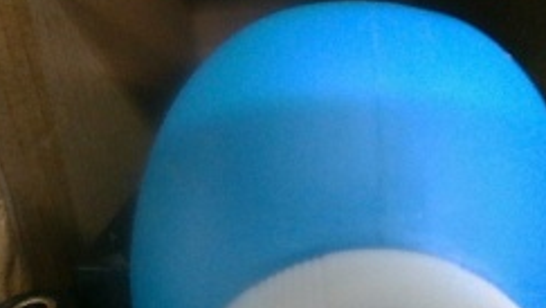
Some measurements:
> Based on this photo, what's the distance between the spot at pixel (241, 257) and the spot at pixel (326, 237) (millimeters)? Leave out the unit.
13
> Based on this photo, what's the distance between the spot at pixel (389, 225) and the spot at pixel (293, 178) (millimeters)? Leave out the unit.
16
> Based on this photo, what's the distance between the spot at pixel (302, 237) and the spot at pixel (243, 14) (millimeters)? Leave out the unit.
155
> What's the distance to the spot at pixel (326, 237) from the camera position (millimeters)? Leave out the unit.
72
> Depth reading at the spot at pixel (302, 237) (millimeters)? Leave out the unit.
72
